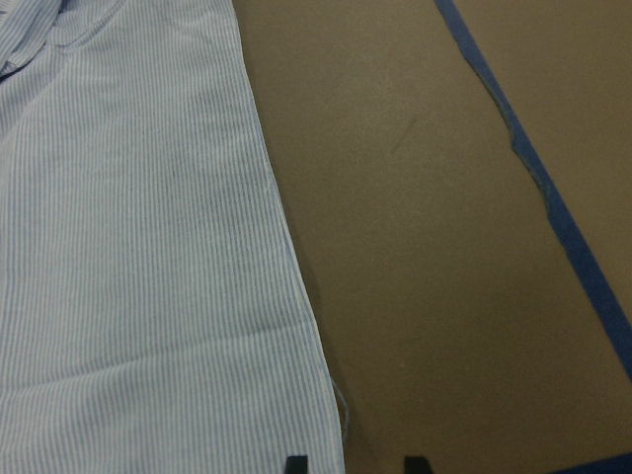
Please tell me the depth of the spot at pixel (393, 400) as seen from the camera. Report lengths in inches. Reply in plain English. Looking through the camera, the spot at pixel (393, 400) is about 7.5 inches away.
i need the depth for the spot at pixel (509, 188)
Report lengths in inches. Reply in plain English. The z-distance from the camera to the spot at pixel (509, 188) is 8.6 inches.
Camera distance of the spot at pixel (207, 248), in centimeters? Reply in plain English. The estimated depth of the spot at pixel (207, 248) from the camera is 23.3 centimeters.
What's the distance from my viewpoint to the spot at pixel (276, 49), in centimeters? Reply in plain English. The camera is separated from the spot at pixel (276, 49) by 28.5 centimeters.
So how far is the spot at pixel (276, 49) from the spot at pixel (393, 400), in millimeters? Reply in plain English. The straight-line distance between the spot at pixel (276, 49) and the spot at pixel (393, 400) is 215 millimeters.
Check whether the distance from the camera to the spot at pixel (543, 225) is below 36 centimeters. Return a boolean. True
